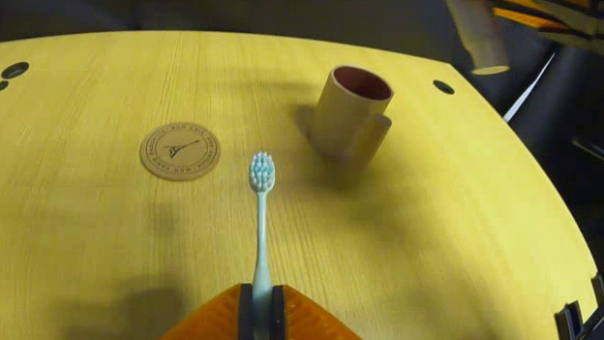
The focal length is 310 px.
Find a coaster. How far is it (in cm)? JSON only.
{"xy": [179, 150], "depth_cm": 33.2}
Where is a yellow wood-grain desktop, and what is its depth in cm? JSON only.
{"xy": [33, 234], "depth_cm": 22.0}
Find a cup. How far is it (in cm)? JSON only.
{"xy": [352, 111], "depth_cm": 31.3}
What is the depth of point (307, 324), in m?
0.102
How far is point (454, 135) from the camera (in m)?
0.450
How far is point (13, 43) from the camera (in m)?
0.440
